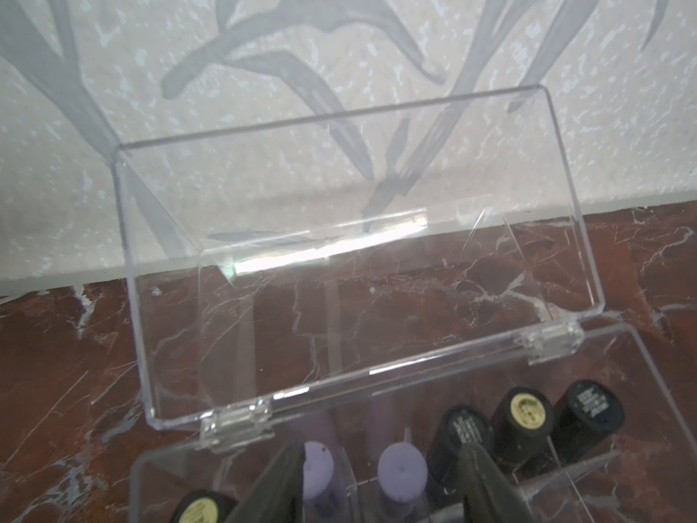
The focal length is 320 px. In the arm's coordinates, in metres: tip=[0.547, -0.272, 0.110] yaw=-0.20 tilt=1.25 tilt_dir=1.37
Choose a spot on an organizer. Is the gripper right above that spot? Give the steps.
Organizer: at (364, 278)
Going straight down, the gripper lands at: (381, 476)
Error right in the image ≈ -0.014 m
Error up in the image ≈ 0.165 m
Image right, in the arm's axes = (cos(yaw), sin(yaw)) = (cos(-0.20), sin(-0.20)) = (0.980, -0.199)
Image up, in the arm's axes = (-sin(yaw), cos(yaw)) = (0.199, 0.980)
Move = error right × image right + error up × image up = -0.014 × (0.980, -0.199) + 0.165 × (0.199, 0.980) = (0.019, 0.164) m
Goal = tip + move = (0.547, -0.272) + (0.019, 0.164) = (0.566, -0.108) m
Distance to move = √(0.019² + 0.164²) = 0.165 m
Lined up (within 0.02 m)? 0.165 ≥ 0.02, so no
